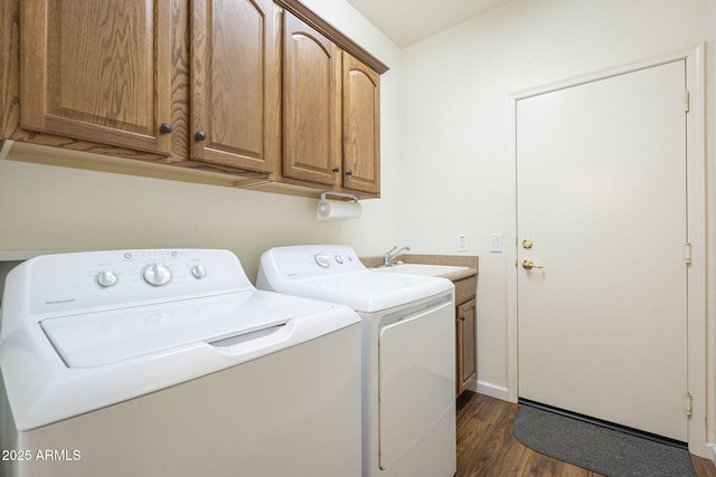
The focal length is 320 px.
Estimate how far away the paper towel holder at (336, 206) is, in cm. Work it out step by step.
Edges: (317, 205), (361, 205)
True size ≈ 25.4 cm
Size in pixels = 361 - 317 = 44 px
Depth = focal length × true size / size in pixels = 320 × 25.4 / 44 = 184.7 cm
